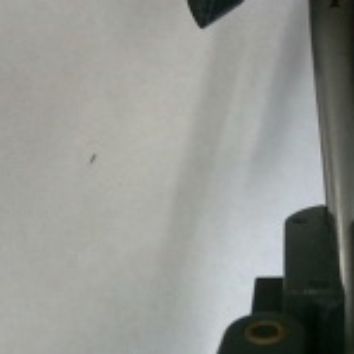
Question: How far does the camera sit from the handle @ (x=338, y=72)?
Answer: 9.3 cm

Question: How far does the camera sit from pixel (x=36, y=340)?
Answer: 17.1 cm

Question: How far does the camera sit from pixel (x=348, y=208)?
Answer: 8.7 cm

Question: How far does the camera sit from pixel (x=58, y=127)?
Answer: 18.5 cm

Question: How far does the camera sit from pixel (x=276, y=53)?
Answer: 18.3 cm

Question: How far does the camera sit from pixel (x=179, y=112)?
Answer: 18.2 cm

